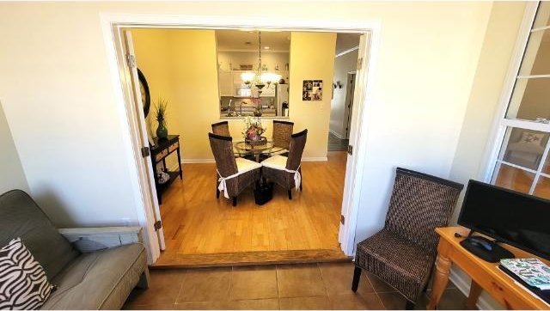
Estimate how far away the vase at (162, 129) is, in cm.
343.4
